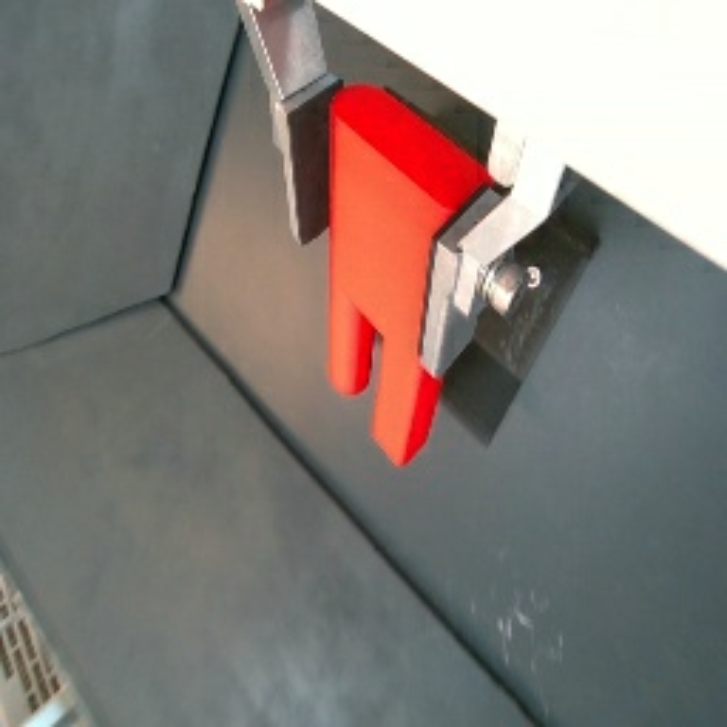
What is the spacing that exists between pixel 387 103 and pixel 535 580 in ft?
0.878

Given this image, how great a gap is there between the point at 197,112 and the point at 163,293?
13.2 centimetres

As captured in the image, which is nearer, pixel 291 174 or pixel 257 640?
pixel 291 174

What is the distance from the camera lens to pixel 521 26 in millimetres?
66

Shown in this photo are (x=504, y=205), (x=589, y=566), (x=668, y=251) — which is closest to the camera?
(x=504, y=205)

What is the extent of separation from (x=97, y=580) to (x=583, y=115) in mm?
401

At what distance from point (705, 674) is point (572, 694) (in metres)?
0.078

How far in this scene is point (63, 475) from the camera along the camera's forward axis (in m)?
0.376

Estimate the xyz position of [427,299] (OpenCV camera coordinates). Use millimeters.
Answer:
(18, -12, 114)

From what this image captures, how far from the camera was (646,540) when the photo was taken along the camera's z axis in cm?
26.5

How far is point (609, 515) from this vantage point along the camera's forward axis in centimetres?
27.3

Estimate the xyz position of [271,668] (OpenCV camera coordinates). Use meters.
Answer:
(-0.062, 0.168, 0.323)

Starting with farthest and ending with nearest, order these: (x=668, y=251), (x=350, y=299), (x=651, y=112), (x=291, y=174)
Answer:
(x=668, y=251), (x=350, y=299), (x=291, y=174), (x=651, y=112)

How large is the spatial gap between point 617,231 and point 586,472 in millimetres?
111

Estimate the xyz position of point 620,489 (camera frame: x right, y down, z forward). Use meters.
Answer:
(0.162, 0.058, 0.268)

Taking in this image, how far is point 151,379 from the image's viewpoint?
1.319 ft

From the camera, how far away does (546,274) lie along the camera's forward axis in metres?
0.263

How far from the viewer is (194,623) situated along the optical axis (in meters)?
0.335

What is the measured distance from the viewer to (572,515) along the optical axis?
283mm

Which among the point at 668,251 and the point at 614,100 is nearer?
the point at 614,100

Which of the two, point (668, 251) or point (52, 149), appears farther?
point (52, 149)

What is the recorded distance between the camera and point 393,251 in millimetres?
128

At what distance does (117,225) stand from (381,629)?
1.101 feet
